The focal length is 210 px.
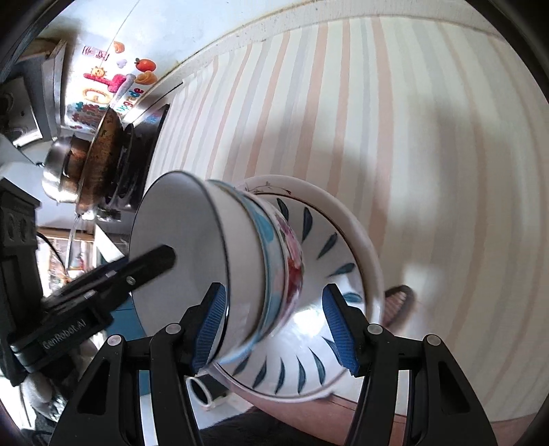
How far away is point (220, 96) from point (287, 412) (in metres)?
0.475

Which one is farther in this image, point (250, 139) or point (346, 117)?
point (250, 139)

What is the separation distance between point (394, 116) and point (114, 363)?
0.253 m

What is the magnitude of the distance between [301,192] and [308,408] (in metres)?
0.230

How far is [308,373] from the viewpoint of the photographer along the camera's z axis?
0.494ft

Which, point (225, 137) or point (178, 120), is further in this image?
point (178, 120)

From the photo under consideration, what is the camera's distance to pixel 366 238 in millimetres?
128

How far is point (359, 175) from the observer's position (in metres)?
0.172

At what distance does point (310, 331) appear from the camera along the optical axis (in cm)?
16.1

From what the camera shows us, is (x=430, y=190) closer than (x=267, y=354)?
Yes

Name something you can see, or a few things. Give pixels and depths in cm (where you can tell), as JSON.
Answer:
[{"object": "floral bowl", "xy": [292, 264]}, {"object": "leaf-patterned plate", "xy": [329, 239], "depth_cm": 14.5}]

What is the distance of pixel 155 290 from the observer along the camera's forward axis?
5.69 inches

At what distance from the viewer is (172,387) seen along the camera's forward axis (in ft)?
0.146

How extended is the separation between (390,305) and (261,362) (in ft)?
0.436

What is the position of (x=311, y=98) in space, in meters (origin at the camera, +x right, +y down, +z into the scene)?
(0.044, -0.153, 0.203)

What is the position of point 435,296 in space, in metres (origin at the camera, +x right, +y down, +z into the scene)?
(0.131, 0.052, 0.128)

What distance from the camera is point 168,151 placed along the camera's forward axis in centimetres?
37.5

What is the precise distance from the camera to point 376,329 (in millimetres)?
72
